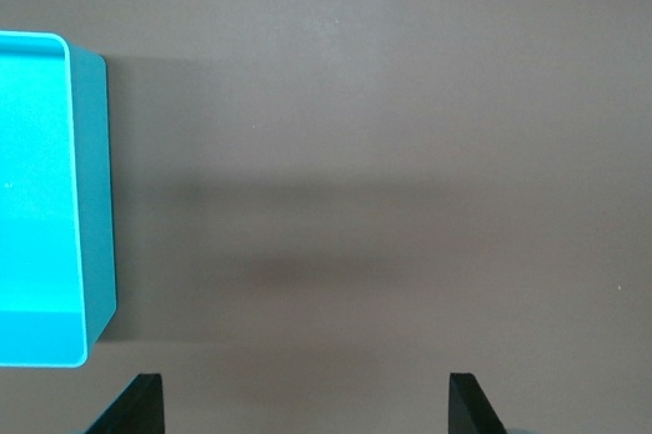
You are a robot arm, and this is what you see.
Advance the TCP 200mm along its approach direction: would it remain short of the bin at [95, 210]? yes
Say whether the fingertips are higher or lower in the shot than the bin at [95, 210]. lower
